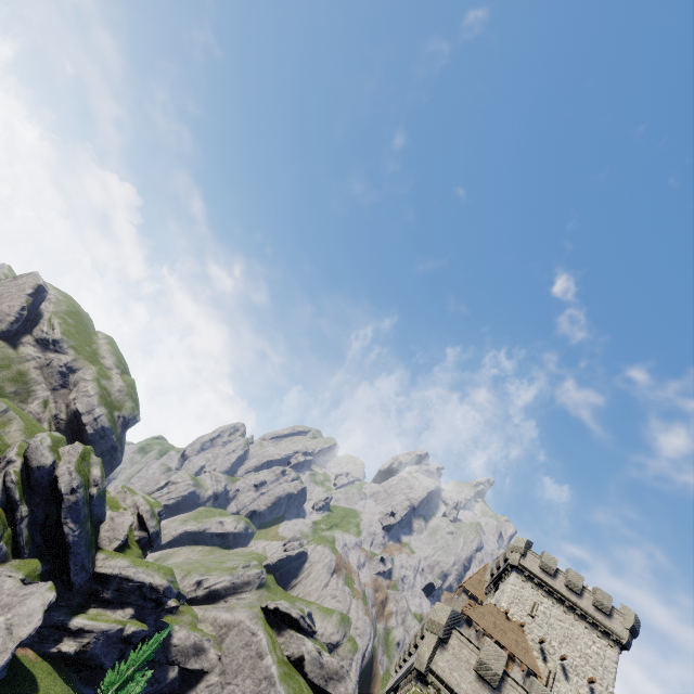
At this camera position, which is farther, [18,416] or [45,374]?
[45,374]

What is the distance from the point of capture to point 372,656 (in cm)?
7481

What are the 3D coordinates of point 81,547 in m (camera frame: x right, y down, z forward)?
(-32.31, 24.38, 42.28)

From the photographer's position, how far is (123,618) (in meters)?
43.7

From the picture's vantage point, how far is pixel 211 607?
5922cm

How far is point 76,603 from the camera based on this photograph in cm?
4281

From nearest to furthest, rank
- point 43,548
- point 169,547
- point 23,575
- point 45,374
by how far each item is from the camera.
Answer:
1. point 23,575
2. point 43,548
3. point 45,374
4. point 169,547

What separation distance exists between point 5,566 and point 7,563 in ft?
2.05

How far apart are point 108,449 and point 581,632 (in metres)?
76.3

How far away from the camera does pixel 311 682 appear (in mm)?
54281

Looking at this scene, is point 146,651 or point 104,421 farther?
point 104,421

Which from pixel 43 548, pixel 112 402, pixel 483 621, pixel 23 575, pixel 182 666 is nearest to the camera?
pixel 483 621

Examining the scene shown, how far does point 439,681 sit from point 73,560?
44.0 meters

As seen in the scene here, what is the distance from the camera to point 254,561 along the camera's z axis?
74.1 meters

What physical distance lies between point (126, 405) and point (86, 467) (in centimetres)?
2964

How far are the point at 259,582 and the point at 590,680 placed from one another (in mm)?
59823

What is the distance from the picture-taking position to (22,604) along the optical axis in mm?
35031

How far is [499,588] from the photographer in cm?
3803

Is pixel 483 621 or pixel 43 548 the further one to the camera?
pixel 43 548

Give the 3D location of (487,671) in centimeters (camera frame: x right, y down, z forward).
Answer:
(837, 1936, 2069)

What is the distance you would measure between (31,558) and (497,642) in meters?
50.7

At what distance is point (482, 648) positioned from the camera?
21.5m

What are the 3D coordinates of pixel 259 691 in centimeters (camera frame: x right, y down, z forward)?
(-1188, 4685, 4722)
